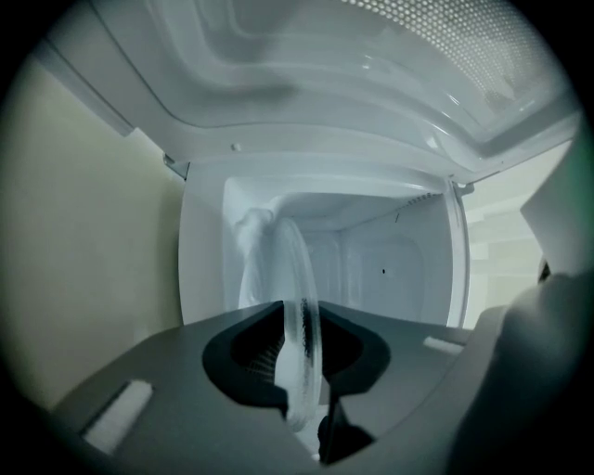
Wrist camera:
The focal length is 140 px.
Is the camera closer to the spot at pixel (248, 311) than to the spot at pixel (388, 265)? (yes/no) Answer: yes
The spot at pixel (213, 286) vs the spot at pixel (366, 232): is the first one nearer the camera? (yes/no) Answer: yes
Estimate how far from the lens the spot at pixel (260, 183) is. Answer in inches. Answer: 3.2 in.
How much farther off is the spot at pixel (311, 270) than the spot at pixel (369, 273), in inches? Answer: 2.8 in behind.
Give an estimate of the distance between the spot at pixel (311, 270) and the spot at pixel (213, 286). Answer in inches. Answer: It comes to 10.1 in.
